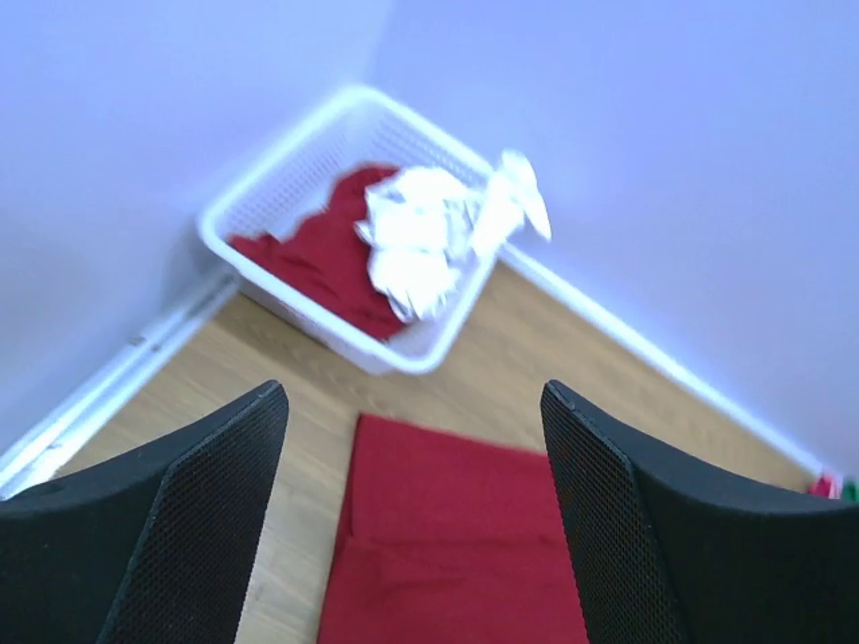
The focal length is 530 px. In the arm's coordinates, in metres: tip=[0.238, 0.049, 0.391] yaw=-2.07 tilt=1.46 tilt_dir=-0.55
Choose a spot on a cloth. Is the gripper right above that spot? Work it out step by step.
Cloth: pixel (451, 556)
Spot straight below the gripper: (246, 573)
Gap right in the picture: about 0.193 m
Gap up in the picture: about 0.027 m
Picture right, in the arm's axes = (cos(yaw), sin(yaw)) = (cos(-2.07), sin(-2.07)) = (-0.479, -0.878)
Picture up, in the arm's axes = (-sin(yaw), cos(yaw)) = (0.878, -0.479)
Move = gap right * picture right + gap up * picture up = 0.193 * (-0.479, -0.878) + 0.027 * (0.878, -0.479) = (-0.069, -0.182) m
Goal = tip + move = (0.238, 0.049) + (-0.069, -0.182) = (0.169, -0.133) m
Distance to move = sqrt((-0.069)^2 + (-0.182)^2) = 0.195 m
Lined up (within 0.02 m)? 0.195 >= 0.02, so no
